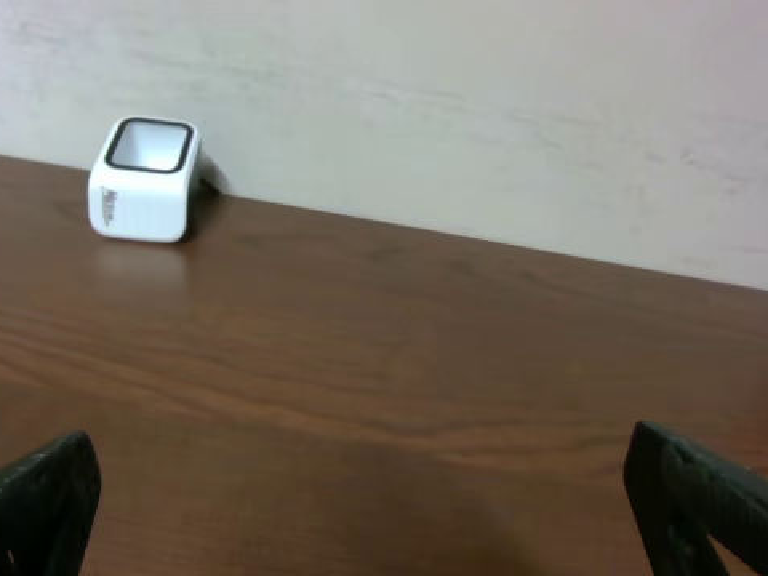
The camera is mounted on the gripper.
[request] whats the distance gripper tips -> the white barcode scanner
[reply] Looks like 16.9 in.
